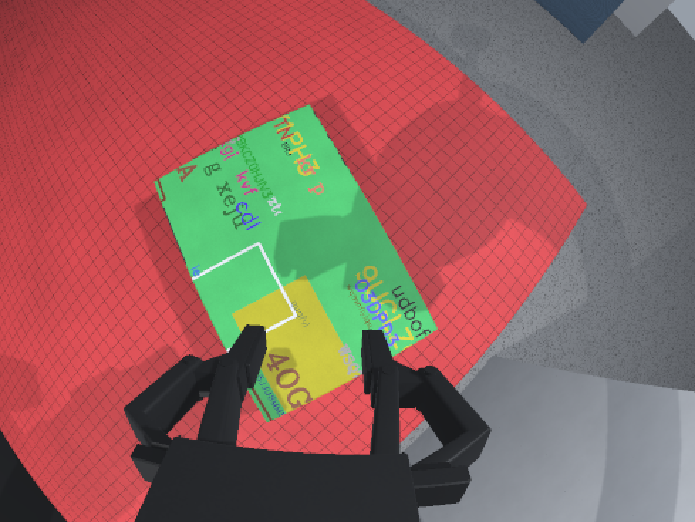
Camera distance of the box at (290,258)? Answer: 200 millimetres
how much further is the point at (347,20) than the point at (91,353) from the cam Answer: 68 millimetres
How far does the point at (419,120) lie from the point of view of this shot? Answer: 271 millimetres
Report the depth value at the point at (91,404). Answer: 209 millimetres
